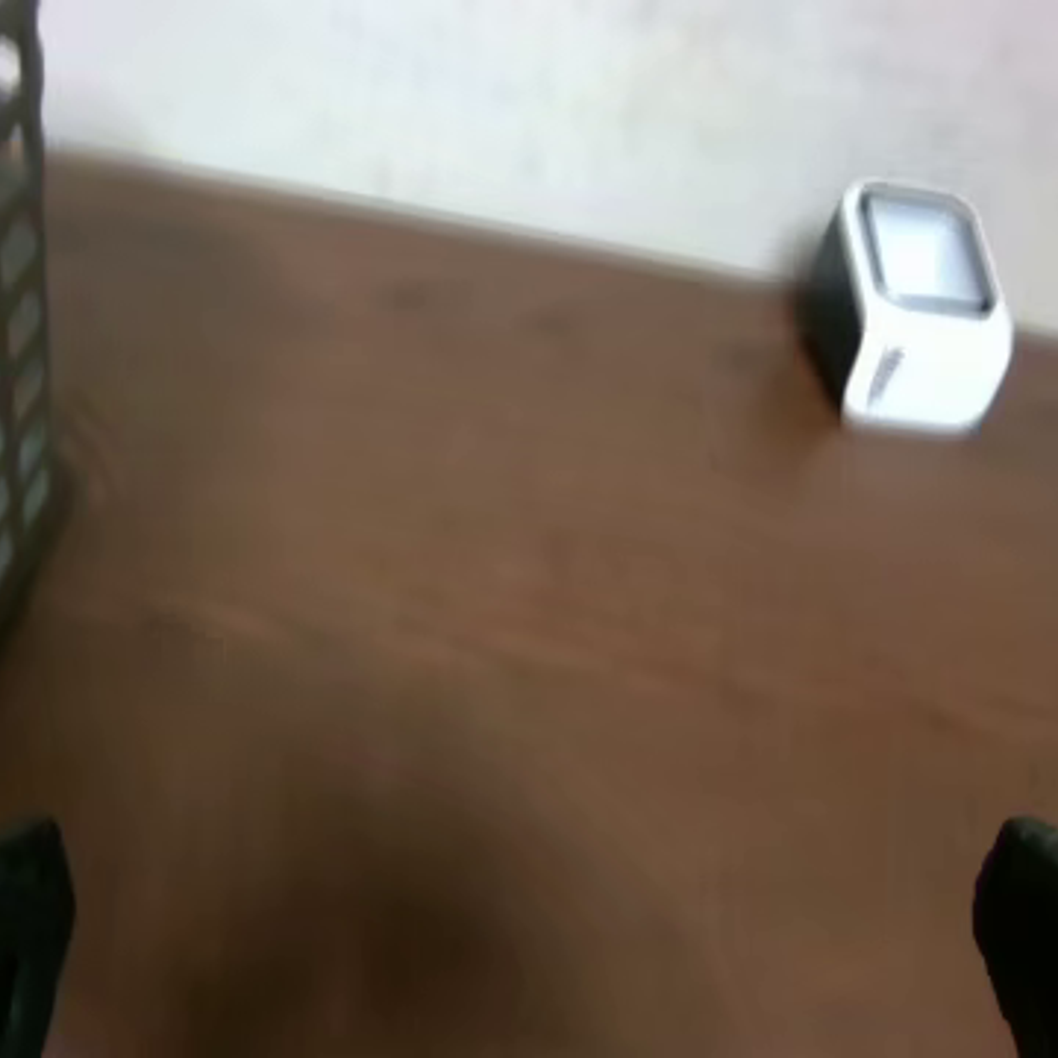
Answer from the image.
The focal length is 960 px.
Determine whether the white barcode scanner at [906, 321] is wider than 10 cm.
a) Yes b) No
a
